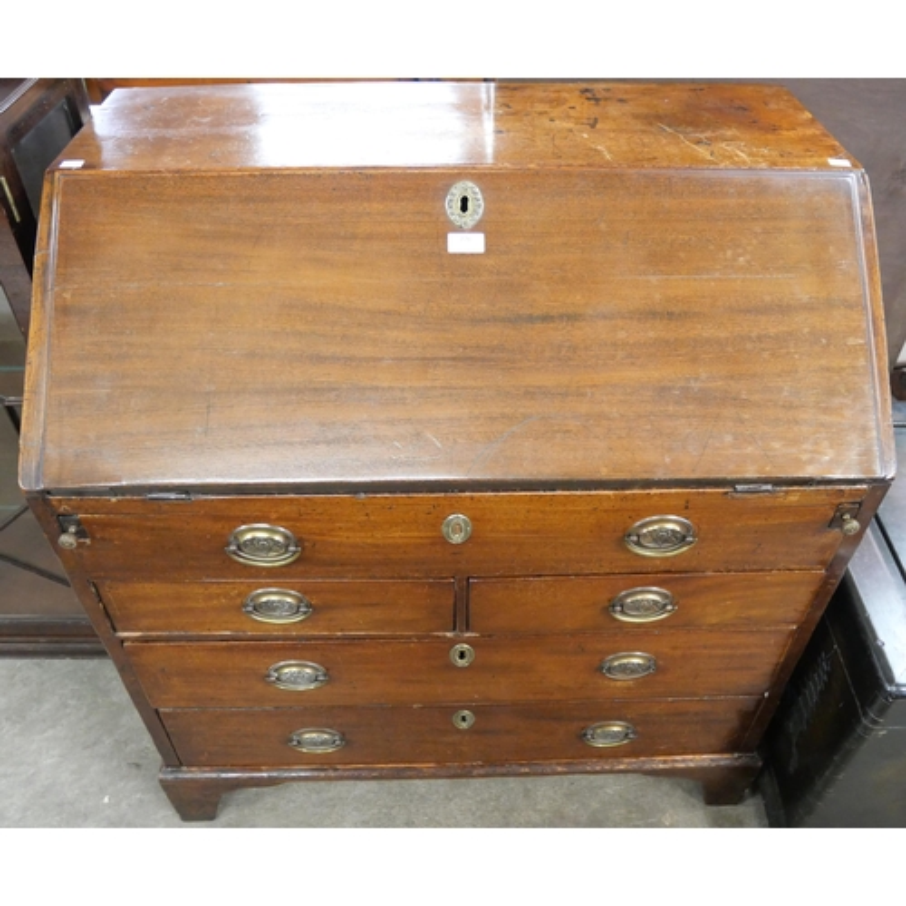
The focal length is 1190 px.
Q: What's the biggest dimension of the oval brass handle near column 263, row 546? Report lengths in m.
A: 0.09 m
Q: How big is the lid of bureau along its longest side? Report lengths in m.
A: 0.97 m
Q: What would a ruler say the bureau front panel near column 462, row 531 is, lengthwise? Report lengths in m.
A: 0.90 m
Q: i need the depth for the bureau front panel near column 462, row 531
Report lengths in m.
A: 1.37 m
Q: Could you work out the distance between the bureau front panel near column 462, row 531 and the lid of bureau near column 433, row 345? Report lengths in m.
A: 0.22 m
